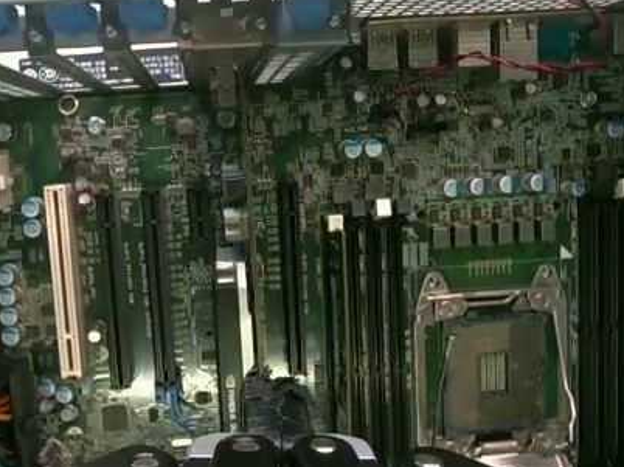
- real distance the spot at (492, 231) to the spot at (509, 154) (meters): 0.037
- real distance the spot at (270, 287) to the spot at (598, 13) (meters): 0.185
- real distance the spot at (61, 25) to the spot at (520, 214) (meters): 0.228
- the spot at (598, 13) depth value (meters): 0.267
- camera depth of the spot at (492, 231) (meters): 0.300
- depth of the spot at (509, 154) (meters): 0.296
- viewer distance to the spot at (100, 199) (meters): 0.260
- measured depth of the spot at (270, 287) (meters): 0.287
